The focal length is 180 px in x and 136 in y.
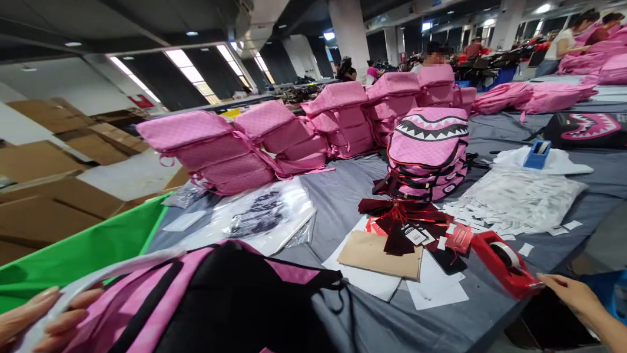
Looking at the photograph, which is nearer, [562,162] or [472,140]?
[562,162]

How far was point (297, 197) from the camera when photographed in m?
1.087

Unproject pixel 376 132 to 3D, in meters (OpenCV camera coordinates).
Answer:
(0.454, -0.433, 1.304)

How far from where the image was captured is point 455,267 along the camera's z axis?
468 mm

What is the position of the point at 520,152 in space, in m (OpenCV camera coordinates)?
(1.124, -0.181, 0.750)

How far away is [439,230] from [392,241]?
7.24 inches

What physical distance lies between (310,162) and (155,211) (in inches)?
56.87

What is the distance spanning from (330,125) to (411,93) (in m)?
0.606

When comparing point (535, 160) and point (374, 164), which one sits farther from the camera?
point (374, 164)

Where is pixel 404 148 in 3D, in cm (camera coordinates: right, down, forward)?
(40.9, -17.5, 77.5)

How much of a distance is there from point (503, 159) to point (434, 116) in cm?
52.8

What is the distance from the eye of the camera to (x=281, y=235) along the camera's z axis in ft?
2.850

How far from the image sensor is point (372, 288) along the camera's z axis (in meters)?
0.523

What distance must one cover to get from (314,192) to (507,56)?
7.014 m

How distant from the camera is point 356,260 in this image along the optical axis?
0.615 meters

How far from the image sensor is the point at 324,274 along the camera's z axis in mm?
511

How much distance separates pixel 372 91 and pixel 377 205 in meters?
0.929

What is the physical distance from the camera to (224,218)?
117.7cm

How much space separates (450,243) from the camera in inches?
20.45

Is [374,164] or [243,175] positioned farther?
[243,175]

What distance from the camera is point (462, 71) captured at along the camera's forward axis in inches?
181.98
